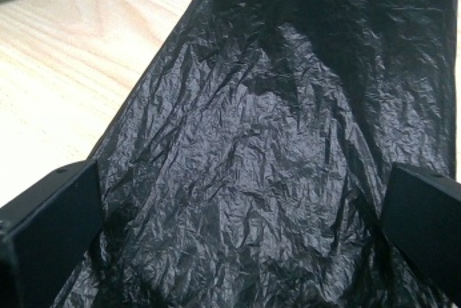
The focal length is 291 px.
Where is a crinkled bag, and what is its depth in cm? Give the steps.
Location: (276, 162)
Opposite edges: (93, 147), (455, 147)
Apparent size = 455 - 93 = 362 px
Actual size ≈ 14.1 cm
Distance from the camera = focal length * actual size / apparent size = 291 * 14.1 / 362 = 11.3 cm
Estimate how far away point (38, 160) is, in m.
0.11
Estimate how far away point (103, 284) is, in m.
0.09
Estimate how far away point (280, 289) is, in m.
0.09
